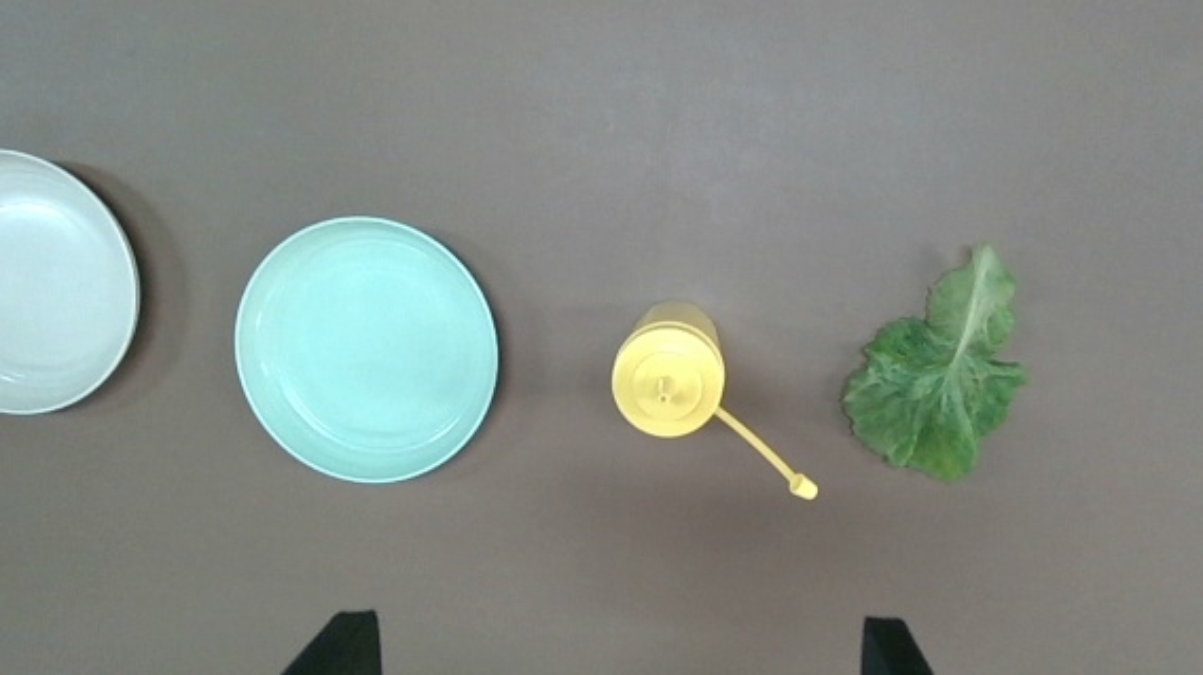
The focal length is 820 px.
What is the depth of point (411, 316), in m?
0.614
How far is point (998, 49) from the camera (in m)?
0.576
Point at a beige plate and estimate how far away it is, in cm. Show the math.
Pixel: (56, 312)
Edge pixels: (70, 174), (70, 405)
Apparent size = 405 - 174 = 231 px
Physical size: about 17.4 cm
Distance from the camera = focal length * physical size / apparent size = 820 * 17.4 / 231 = 61.8 cm
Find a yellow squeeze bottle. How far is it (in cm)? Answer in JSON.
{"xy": [668, 369], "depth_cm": 44.5}
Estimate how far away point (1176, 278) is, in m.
0.591
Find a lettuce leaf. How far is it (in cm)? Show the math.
Pixel: (937, 373)
Edge pixels: (884, 460), (1006, 269)
Apparent size = sqrt((1006 - 884)^2 + (460 - 269)^2) = 227 px
Physical size: about 16.5 cm
Distance from the camera = focal length * physical size / apparent size = 820 * 16.5 / 227 = 59.6 cm
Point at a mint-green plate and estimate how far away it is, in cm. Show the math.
Pixel: (363, 348)
Edge pixels: (270, 252), (463, 445)
Apparent size = sqrt((463 - 270)^2 + (445 - 252)^2) = 273 px
Physical size: about 19.9 cm
Distance from the camera = focal length * physical size / apparent size = 820 * 19.9 / 273 = 59.8 cm
